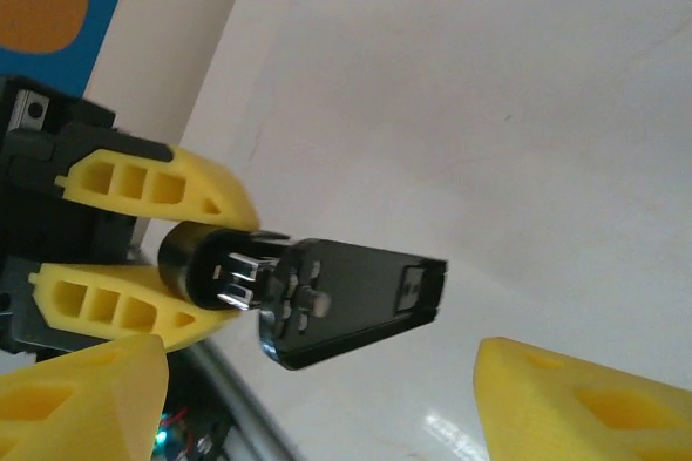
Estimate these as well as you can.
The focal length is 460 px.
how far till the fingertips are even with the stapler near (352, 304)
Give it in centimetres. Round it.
6
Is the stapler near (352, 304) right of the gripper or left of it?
right
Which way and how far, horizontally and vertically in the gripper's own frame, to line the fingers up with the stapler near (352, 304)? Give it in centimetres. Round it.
1 right / 3 down
